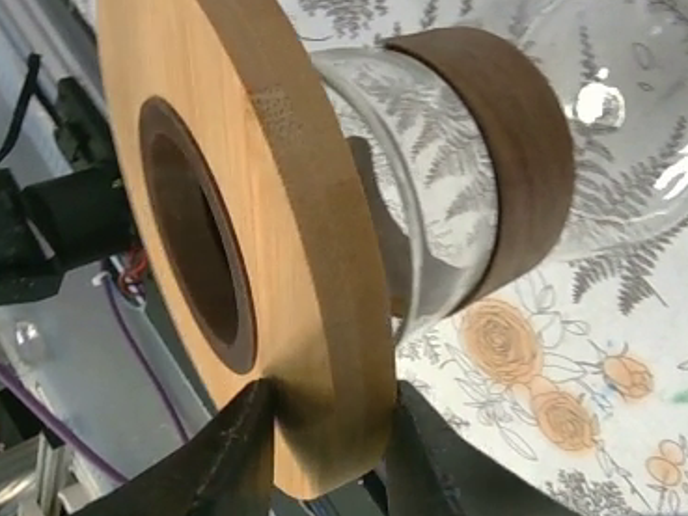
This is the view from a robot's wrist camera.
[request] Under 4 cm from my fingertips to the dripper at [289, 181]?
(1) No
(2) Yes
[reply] (1) No
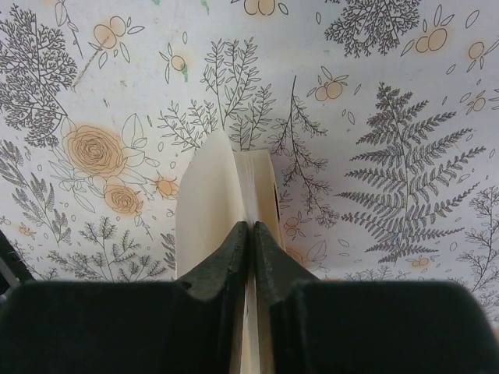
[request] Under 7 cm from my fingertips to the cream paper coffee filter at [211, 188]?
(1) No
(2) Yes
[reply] (2) Yes
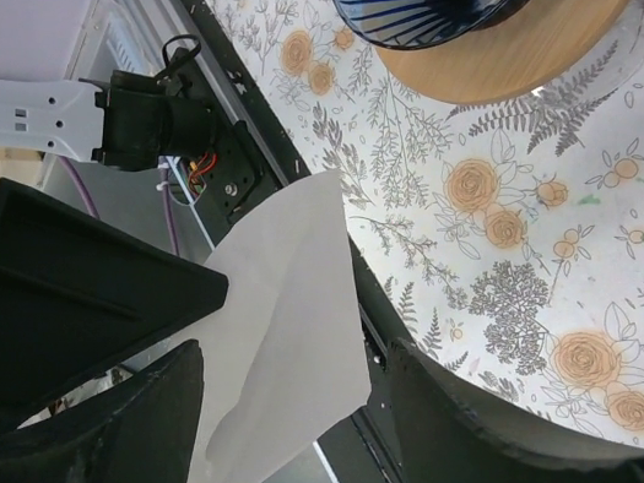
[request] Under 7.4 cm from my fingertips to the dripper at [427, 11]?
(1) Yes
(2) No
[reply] (2) No
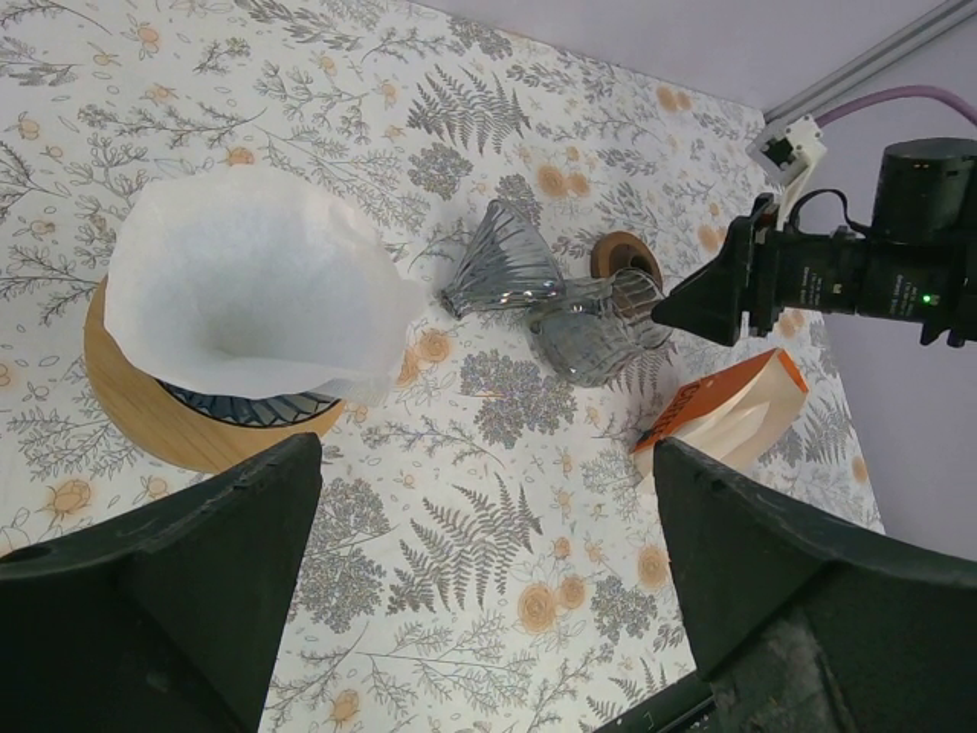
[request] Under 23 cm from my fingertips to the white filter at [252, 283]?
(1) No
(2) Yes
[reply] (2) Yes
